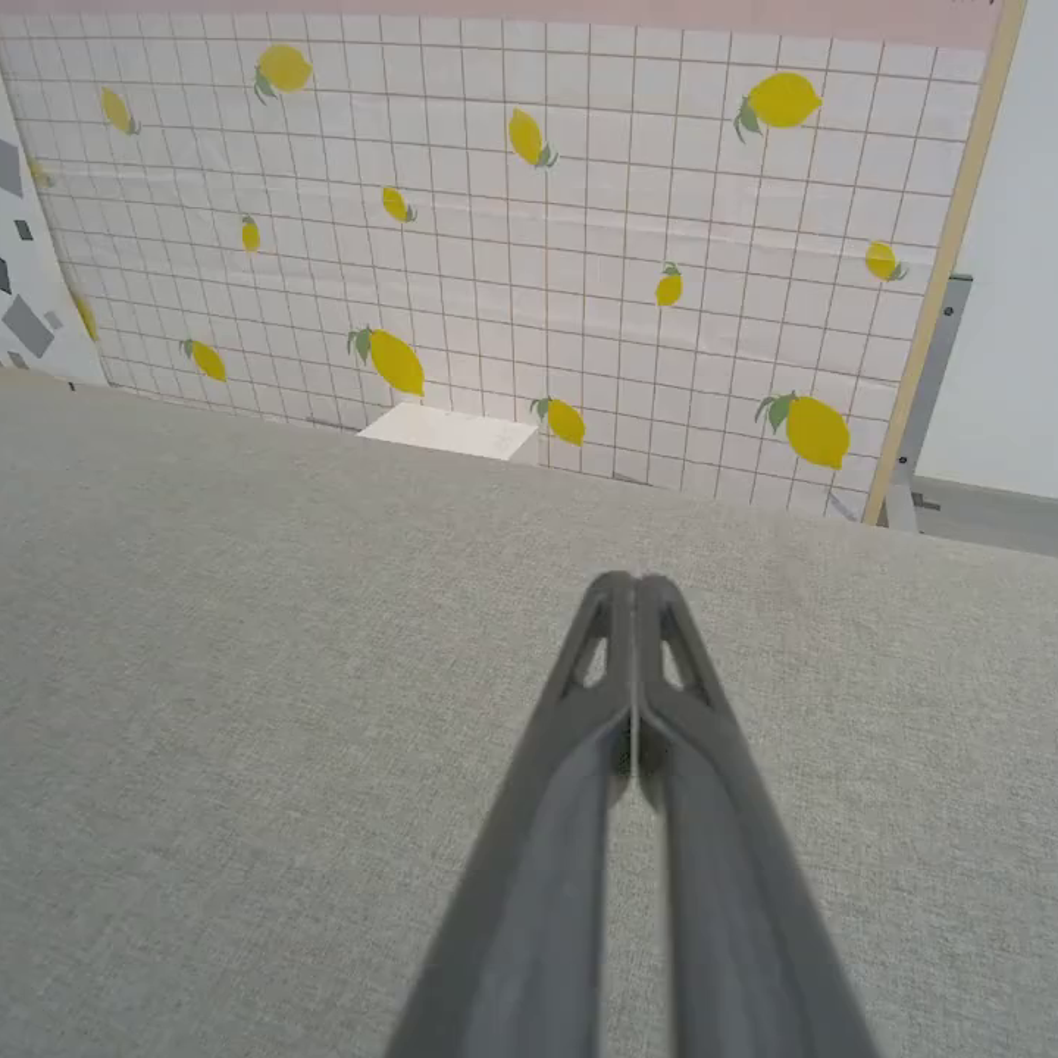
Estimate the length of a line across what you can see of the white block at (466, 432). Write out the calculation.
Actual span ≈ 23.1 cm
Endpoints: (379, 418), (537, 445)
Apparent span = sqrt((537 - 379)^2 + (445 - 418)^2) = 160 px
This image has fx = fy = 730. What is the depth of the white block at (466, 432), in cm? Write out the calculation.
Depth = focal length * actual span / apparent span = 730 * 23.1 / 160 = 105.4 cm
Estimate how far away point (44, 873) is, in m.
0.223
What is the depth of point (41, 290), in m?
1.153
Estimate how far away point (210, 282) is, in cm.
105.6
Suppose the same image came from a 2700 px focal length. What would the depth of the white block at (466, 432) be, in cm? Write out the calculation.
Depth = focal length * actual span / apparent span = 2700 * 23.1 / 160 = 389.8 cm
